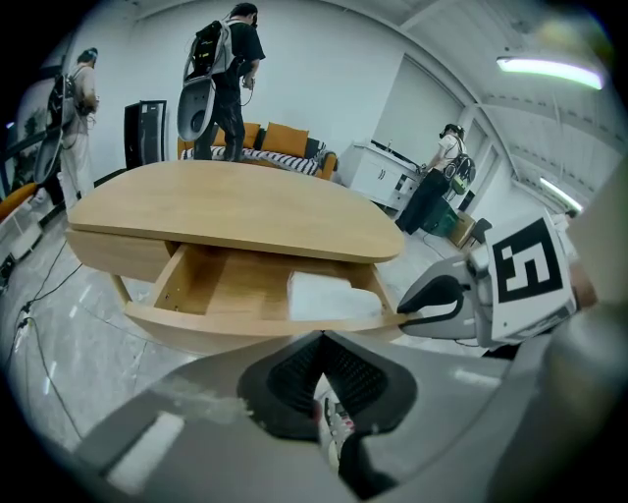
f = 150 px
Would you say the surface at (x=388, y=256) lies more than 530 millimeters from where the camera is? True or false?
false

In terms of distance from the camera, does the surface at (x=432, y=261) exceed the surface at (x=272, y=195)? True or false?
true

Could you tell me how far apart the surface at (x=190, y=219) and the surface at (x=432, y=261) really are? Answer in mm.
2046

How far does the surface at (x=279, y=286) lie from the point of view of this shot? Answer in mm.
276

